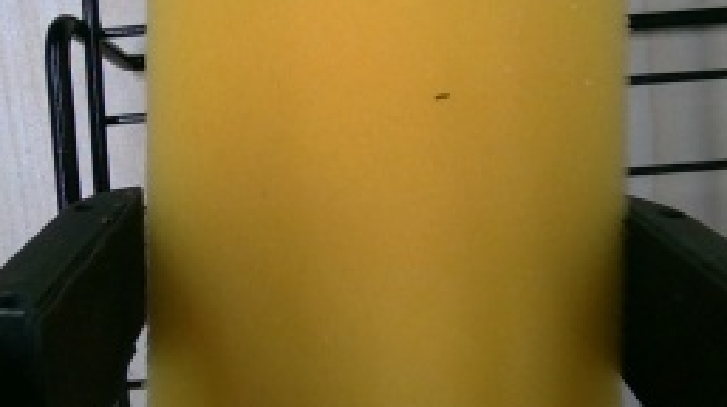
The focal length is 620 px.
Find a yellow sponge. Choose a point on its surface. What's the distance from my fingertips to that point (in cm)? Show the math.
Where the fingertips would meet: at (353, 213), depth ≈ 11.2 cm
Yellow sponge: at (383, 221), depth ≈ 7.2 cm
Ahead = object depth − fingertip depth = 7.2 − 11.2 = -4.0 cm
Right of the fingertips ≈ 0.0 cm
Down from the fingertips ≈ -0.1 cm
Straight-line distance = √(ahead² + right² + down²) = √((-4.0)² + 0.0² + (-0.1)²) = 4.0 cm
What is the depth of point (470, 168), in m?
0.072
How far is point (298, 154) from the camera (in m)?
0.072
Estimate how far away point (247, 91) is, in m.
0.073
